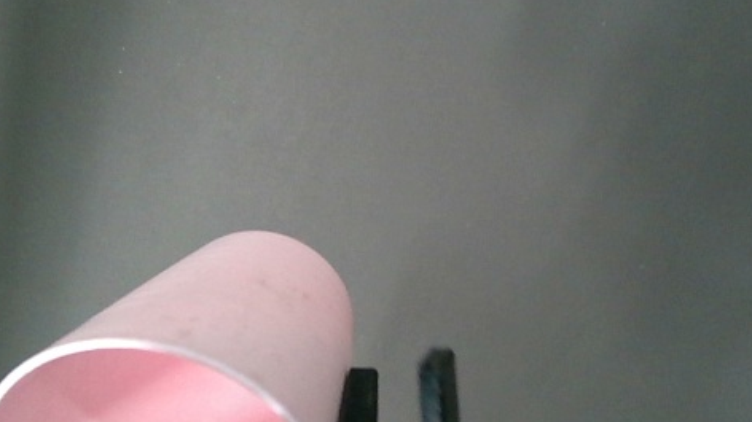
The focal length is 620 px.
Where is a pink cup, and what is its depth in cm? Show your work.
Pixel: (228, 346)
Edges: (5, 377), (341, 385)
Apparent span = √((341 − 5)² + (385 − 377)²) = 336 px
Actual span ≈ 6.6 cm
Depth = focal length × actual span / apparent span = 620 × 6.6 / 336 = 12.2 cm
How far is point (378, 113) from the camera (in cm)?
53.3
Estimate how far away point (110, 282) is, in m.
0.643
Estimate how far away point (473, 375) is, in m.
0.637
